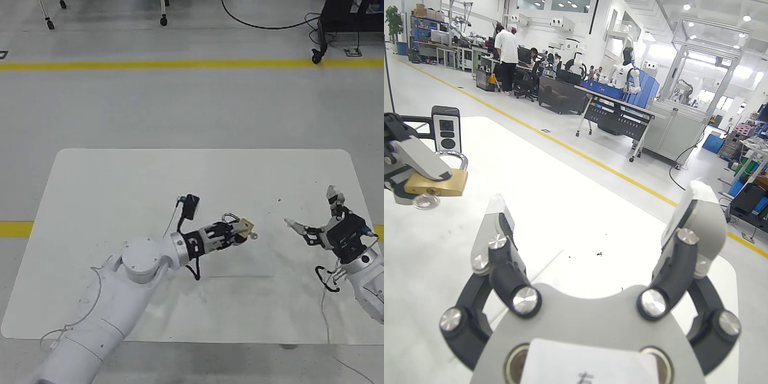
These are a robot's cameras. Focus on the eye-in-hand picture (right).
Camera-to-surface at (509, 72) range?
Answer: 404 centimetres.
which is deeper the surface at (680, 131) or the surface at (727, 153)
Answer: The surface at (727, 153).
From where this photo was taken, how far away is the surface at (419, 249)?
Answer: 26 centimetres.
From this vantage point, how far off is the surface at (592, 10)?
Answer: 468 centimetres.
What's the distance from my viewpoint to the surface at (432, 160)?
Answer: 16 centimetres.
